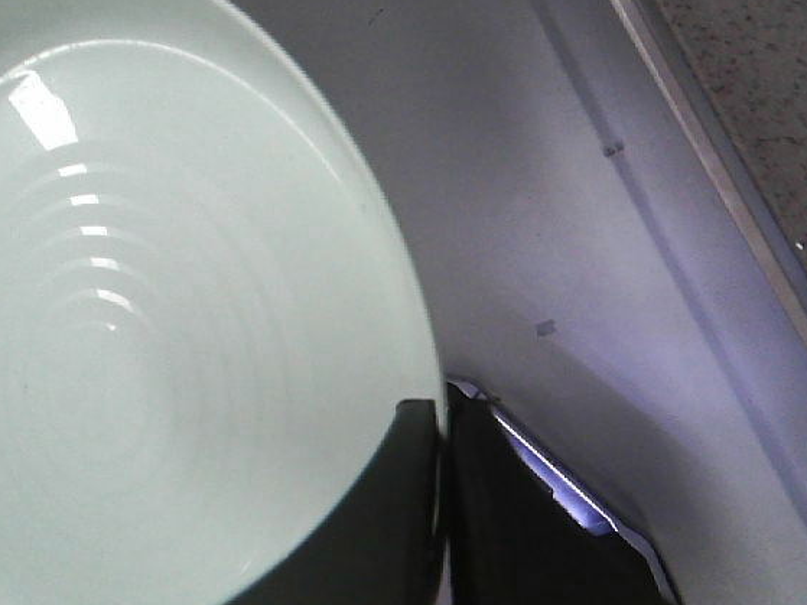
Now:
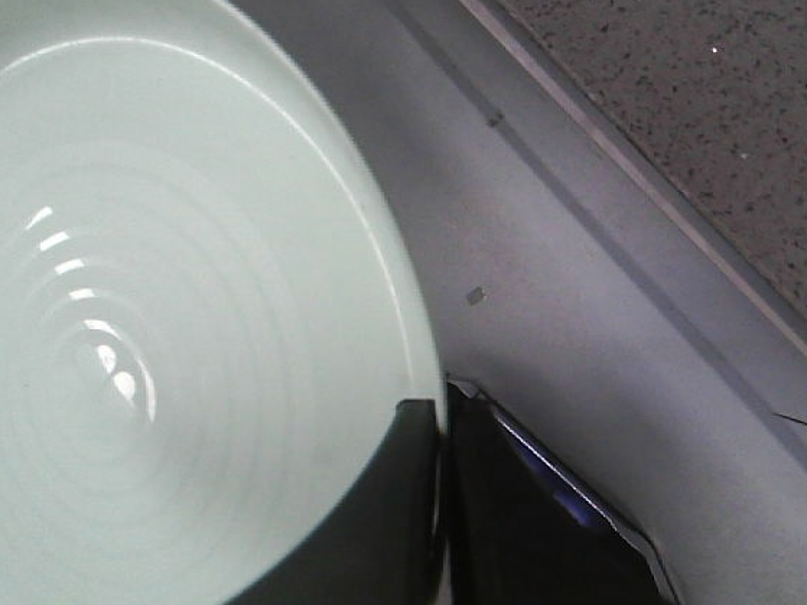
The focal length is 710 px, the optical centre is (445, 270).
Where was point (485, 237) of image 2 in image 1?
[571, 269]
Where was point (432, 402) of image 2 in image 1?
on the gripper
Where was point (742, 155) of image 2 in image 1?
out of view
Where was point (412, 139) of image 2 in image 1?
[519, 147]
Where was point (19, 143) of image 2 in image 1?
out of view
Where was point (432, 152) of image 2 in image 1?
[537, 166]
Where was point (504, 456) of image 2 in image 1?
on the gripper
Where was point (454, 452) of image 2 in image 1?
on the gripper
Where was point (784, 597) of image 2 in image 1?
out of view
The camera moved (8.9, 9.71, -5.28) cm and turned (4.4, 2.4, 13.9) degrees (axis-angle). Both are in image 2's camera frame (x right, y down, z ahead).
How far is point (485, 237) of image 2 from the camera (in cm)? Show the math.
Same point in image 1: (571, 269)
Lens distortion: small
Without the rotation = (571, 269) rotated by (-4.4, -2.4, -13.9) degrees = (544, 296)
Disparity in x = 544 - 485 = 59 px
Pixels from centre = 544 - 445 = 99 px
Depth = (focal length * move right - pixels from centre * move ahead) / disparity = (710 * 8.9 - 99 * (-5.28)) / 59 = (6319 - (-522.72)) / 59 = 6841.72 / 59 = 116.0 cm
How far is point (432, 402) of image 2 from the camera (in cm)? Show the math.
Same point in image 1: it moves with the camera, so can't triangulate
Depth by eye: about 11.3 cm
